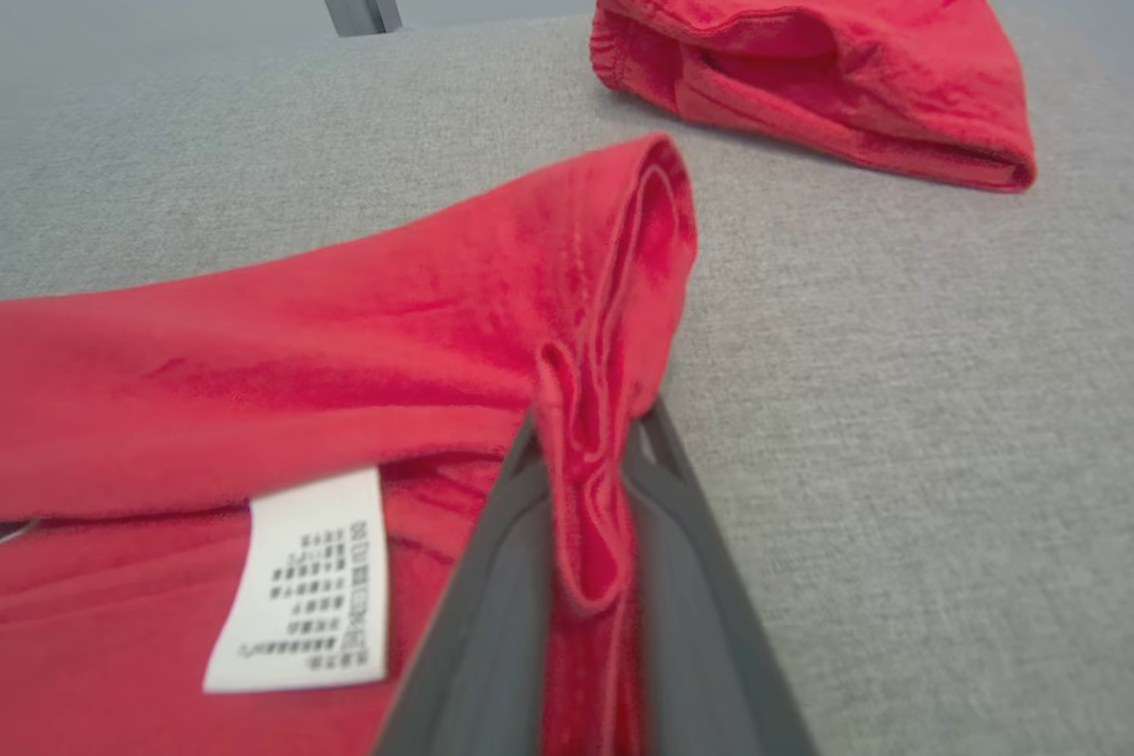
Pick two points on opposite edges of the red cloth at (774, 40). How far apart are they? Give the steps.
Physical size ≈ 14.3 cm
Opposite edges: (596, 7), (1024, 88)
Size in pixels = √((1024 − 596)² + (88 − 7)²) = 436 px
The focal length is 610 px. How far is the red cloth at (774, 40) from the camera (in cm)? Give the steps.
Depth = focal length × physical size / size in pixels = 610 × 14.3 / 436 = 20.0 cm
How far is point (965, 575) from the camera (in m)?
0.121
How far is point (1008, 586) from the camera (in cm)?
12.0
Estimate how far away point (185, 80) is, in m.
0.282
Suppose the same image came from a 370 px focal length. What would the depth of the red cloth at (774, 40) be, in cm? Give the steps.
Depth = focal length × physical size / size in pixels = 370 × 14.3 / 436 = 12.1 cm
